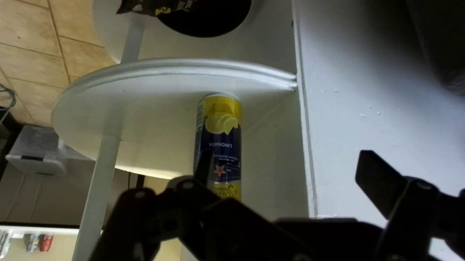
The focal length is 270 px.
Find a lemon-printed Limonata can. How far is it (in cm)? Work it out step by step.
Pixel: (218, 107)
Edge pixels: (195, 146), (241, 146)
Span in pixels = 241 - 195 = 46 px
Real span: about 5.4 cm
Depth = focal length * real span / span in pixels = 270 * 5.4 / 46 = 31.7 cm
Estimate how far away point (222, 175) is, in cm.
29.0
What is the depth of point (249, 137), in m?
0.42
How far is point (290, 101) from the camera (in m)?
0.33
